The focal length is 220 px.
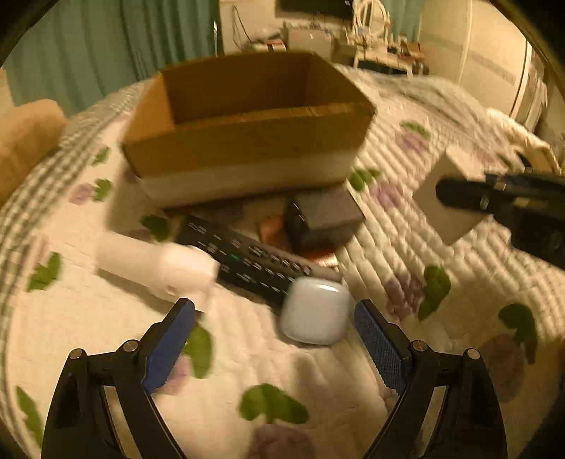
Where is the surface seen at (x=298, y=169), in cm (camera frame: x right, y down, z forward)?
(2.3, -6.7, 19.2)

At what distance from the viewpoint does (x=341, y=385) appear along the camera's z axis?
12.3 cm

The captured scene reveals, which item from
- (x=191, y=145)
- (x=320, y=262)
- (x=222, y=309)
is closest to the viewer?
(x=191, y=145)

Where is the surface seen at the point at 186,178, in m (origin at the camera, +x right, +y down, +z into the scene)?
(-0.075, -0.054, 0.169)

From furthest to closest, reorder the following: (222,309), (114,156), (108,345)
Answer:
(114,156) > (222,309) > (108,345)

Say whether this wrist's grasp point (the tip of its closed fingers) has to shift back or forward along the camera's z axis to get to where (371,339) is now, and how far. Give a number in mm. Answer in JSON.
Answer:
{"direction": "back", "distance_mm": 44}

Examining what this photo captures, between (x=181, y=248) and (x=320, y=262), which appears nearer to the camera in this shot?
(x=181, y=248)

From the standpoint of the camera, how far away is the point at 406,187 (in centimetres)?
21.4

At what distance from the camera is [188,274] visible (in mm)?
134

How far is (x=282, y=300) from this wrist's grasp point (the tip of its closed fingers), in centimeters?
3.9

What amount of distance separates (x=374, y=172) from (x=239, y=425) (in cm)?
28.3

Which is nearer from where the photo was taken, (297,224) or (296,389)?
(296,389)

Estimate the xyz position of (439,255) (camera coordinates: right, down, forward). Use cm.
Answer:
(14.3, 1.2, 14.8)

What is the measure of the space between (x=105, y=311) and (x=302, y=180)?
0.695ft

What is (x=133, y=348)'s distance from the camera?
6.4cm

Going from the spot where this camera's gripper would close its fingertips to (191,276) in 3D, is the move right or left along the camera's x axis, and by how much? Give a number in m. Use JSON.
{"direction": "left", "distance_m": 0.054}

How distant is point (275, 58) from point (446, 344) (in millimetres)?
369

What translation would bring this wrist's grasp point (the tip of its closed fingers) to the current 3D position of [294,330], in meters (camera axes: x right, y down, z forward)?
(0.015, 0.028, 0.014)

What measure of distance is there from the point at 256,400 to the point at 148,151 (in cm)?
19.4

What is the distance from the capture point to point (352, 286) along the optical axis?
183 millimetres

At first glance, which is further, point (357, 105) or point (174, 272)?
point (357, 105)

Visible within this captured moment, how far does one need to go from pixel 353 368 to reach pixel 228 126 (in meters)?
0.196

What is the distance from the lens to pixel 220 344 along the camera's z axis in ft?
0.465

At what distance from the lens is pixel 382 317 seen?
0.285 feet

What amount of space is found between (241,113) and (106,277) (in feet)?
0.973

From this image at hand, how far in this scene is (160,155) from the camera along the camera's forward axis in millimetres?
142

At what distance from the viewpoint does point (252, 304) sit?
170 millimetres
